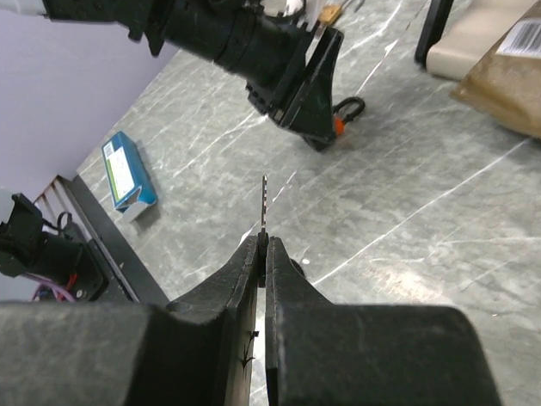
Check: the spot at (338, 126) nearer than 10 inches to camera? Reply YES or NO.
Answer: NO
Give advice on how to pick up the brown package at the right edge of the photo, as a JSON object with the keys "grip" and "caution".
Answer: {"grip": "Open the jaws and pinch a secure fold or edge of the package", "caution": "Squeeze gently and lift slowly so the packaging doesn't tear or slip"}
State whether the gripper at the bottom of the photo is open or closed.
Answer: Closed
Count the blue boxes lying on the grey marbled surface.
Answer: One
